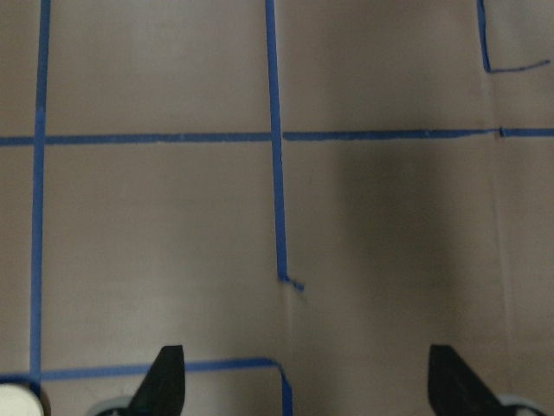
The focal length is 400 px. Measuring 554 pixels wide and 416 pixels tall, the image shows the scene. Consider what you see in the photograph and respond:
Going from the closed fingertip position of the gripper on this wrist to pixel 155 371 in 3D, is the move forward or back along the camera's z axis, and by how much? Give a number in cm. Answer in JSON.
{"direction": "back", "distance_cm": 3.5}

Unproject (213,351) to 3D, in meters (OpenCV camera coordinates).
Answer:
(-0.065, 0.140, 0.396)

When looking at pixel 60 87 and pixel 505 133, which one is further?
pixel 505 133

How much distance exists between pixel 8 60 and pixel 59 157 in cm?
11.6

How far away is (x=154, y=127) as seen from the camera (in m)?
0.416

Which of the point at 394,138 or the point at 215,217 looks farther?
the point at 394,138

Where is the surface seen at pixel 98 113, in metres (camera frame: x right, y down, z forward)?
(-0.186, -0.098, 0.413)

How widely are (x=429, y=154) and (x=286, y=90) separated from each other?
17.2cm

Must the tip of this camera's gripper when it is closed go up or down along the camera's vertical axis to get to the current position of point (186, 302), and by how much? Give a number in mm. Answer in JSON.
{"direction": "down", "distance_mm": 35}

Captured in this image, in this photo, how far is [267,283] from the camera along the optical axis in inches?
16.06

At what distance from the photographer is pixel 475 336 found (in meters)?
0.421

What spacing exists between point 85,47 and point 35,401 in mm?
353

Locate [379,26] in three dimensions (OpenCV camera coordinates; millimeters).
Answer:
(113, -207, 453)

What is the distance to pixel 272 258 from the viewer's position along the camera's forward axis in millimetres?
411

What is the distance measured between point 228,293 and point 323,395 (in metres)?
0.139

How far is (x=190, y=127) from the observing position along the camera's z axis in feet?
1.377

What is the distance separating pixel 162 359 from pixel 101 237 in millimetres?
301

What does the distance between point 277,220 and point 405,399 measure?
0.736 ft

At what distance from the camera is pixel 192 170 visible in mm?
415

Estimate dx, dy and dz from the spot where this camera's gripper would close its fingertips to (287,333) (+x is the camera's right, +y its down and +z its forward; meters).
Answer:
(-0.004, 0.067, 0.244)

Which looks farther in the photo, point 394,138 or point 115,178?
point 394,138

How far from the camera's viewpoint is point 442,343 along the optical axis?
0.417 metres

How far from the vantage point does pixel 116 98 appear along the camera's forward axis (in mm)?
416

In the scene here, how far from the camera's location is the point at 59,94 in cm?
41.2

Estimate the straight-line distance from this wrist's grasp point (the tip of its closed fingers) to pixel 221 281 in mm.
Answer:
255
